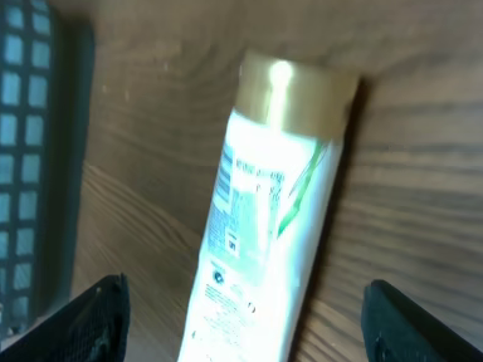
As seen in the frame, on which horizontal side of the fingertips is the tube?
right

Given a maximum fingertip travel of 40 millimetres, is the barcode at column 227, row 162 out of reach of the gripper?
yes

